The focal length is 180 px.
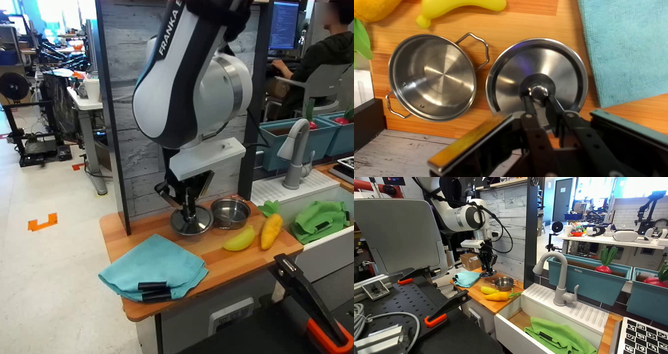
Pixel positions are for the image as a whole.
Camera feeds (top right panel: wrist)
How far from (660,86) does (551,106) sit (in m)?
0.13

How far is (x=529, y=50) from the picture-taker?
0.17 metres

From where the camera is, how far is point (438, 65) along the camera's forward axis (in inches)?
8.64

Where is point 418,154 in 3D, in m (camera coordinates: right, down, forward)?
(-0.107, 0.076, 0.207)

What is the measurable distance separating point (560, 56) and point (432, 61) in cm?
15.1

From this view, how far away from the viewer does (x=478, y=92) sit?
9.12 inches

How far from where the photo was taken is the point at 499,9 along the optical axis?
188mm

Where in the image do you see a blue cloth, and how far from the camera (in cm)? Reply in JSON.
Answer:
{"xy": [631, 49], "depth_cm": 18.4}

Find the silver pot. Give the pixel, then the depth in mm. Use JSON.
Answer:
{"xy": [435, 76], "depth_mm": 223}

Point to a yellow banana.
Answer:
(444, 5)

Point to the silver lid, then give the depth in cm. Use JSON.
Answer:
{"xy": [537, 58], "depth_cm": 17.0}

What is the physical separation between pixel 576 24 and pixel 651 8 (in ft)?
0.21

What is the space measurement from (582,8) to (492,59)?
10.9 centimetres

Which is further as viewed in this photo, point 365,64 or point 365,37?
point 365,64

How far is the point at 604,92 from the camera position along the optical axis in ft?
0.65

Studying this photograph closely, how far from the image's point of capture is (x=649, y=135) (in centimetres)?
9.6

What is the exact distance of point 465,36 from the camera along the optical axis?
0.18m

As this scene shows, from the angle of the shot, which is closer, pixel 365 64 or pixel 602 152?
pixel 602 152

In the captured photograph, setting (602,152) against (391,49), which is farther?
(391,49)

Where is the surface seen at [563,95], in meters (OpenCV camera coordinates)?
(0.052, 0.006, 0.180)

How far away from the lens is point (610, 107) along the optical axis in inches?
8.64
